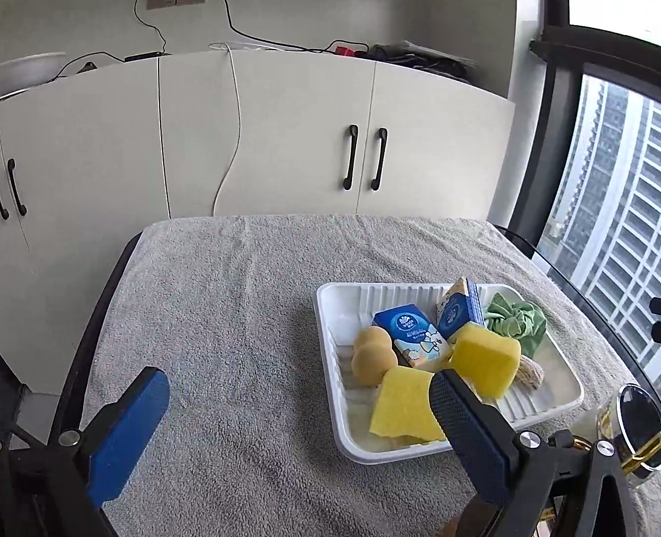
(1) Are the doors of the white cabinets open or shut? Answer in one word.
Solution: Shut
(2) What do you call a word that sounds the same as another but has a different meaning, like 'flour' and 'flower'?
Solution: A homophone
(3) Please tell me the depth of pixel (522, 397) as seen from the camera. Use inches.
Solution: 10.5
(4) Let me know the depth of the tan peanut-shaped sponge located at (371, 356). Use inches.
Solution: 10.1
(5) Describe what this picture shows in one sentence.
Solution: A white plastic tray holding yellow sponges, small blue packets, a green cloth and a tan rounded object sits on a grey cloth-covered table, with white cabinets behind it and gripper parts in the foreground.
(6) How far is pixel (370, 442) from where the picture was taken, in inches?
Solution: 8.6
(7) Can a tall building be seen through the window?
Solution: Yes, on the right side.
